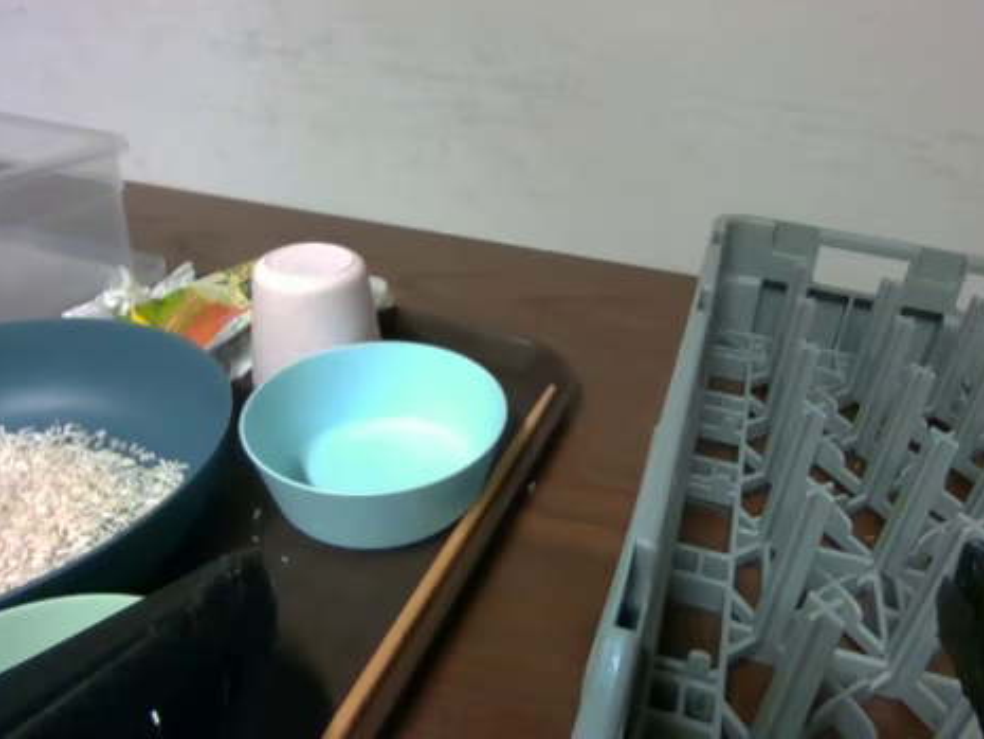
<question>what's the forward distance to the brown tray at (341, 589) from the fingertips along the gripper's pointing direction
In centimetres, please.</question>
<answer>14.4 centimetres</answer>
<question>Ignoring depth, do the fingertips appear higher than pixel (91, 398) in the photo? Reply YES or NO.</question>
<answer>NO</answer>
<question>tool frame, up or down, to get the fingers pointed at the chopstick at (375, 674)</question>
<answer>Down</answer>
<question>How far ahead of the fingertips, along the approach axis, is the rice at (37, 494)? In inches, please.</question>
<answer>6.8 inches</answer>
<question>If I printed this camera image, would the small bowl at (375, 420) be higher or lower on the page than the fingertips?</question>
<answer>Higher</answer>
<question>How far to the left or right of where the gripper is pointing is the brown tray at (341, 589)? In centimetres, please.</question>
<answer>10.6 centimetres to the left</answer>
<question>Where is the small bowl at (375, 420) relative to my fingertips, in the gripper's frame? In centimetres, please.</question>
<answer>12.2 centimetres to the left, 11.6 centimetres down and 25.2 centimetres forward</answer>
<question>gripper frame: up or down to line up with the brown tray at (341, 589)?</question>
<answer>Down</answer>
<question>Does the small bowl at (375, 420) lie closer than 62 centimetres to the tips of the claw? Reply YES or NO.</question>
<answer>YES</answer>
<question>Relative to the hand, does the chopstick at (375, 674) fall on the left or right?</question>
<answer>Left</answer>
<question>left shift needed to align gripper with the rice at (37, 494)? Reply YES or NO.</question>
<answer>YES</answer>
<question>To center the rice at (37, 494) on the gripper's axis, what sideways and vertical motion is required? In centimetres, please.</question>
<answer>24.8 centimetres to the left and 10.9 centimetres down</answer>
